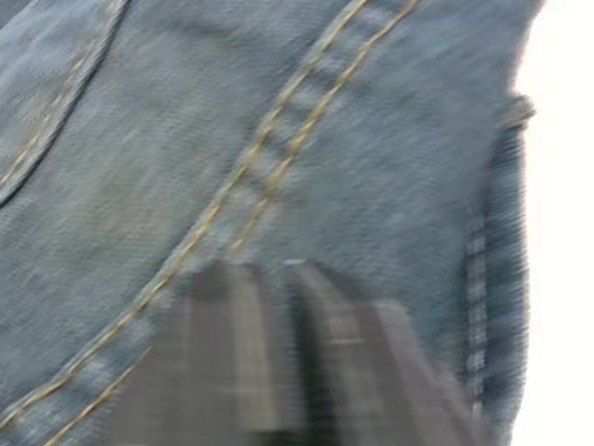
For this image, is the camera closer to the surface at <5, 64> or not, when compared with the surface at <123, 265>? Yes or no? -> no
For this image, is the camera closer to the surface at <82, 240> or not, when compared with the surface at <421, 423>? Yes or no? -> no
If I'm looking through this camera, how far away is the surface at <328, 188>? (in inches) Just the number. -> 4.4
So is the surface at <257, 49> further from the camera than 3 inches, would you say? Yes or no? -> yes
Determine whether the surface at <22, 197> is positioned at a distance of less than 2.6 inches from the camera. Yes or no? -> no
I'd like to know the distance between the surface at <5, 64> and the surface at <123, 265>. (in inches) Just the number. -> 2.4
